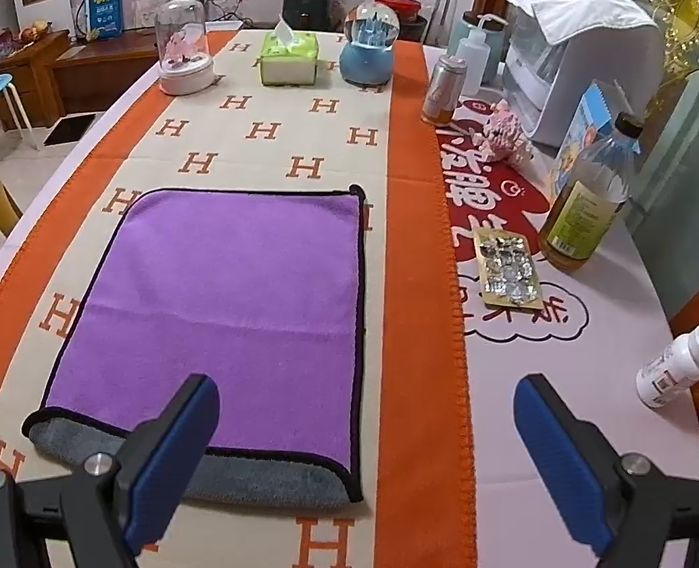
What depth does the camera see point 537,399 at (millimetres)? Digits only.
102
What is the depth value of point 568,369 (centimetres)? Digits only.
37.5
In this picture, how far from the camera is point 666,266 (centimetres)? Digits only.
56.2
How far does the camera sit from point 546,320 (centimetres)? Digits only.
41.2
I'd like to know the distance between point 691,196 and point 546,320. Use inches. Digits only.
16.9
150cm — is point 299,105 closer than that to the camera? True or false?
true
